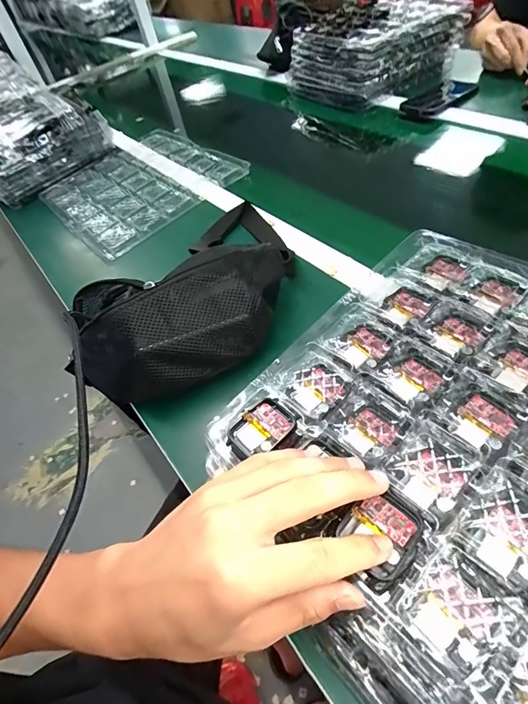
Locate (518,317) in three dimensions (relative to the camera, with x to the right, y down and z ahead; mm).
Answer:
(200, -27, 302)

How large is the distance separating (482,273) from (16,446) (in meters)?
1.563

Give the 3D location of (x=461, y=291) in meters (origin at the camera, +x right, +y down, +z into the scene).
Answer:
(0.168, -0.052, 0.328)

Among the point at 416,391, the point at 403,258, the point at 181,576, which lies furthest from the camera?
the point at 403,258

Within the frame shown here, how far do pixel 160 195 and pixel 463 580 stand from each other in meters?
0.721

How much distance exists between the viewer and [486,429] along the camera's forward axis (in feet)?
0.845

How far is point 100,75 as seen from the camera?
1.286 meters

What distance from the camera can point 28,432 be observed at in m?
1.397

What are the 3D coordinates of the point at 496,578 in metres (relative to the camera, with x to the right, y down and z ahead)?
(0.124, 0.121, 0.206)

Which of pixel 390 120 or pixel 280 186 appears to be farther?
pixel 390 120

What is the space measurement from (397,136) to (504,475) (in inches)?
35.55

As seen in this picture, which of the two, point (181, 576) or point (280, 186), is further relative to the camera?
point (280, 186)

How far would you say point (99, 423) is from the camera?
130.9cm

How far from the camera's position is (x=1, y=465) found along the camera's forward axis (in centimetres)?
138.4

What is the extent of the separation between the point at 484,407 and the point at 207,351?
26.2 cm

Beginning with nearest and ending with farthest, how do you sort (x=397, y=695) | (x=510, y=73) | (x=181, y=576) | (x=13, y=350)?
(x=181, y=576) < (x=397, y=695) < (x=510, y=73) < (x=13, y=350)

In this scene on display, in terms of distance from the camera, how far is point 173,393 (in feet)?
1.380

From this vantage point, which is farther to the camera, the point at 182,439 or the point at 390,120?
the point at 390,120

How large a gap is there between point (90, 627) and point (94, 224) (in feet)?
2.143

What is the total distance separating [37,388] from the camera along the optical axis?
147.2 centimetres

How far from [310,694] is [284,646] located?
0.413ft

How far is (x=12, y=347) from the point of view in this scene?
1586 mm

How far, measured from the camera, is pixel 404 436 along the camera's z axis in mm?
255
